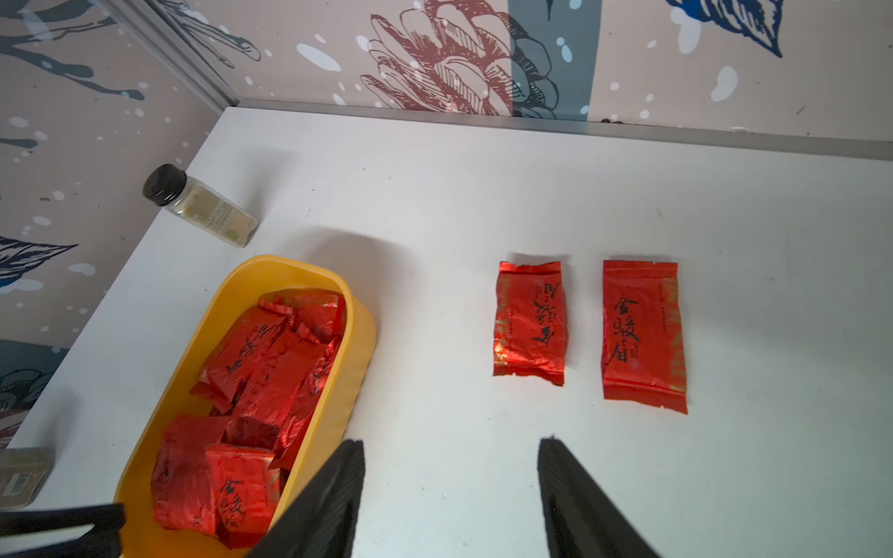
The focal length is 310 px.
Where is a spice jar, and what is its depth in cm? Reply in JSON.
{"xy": [175, 190], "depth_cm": 32.9}
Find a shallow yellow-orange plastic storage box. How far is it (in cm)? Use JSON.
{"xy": [265, 274], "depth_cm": 31.1}
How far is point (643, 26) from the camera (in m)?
0.28
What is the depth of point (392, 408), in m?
0.28
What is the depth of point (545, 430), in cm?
24.5
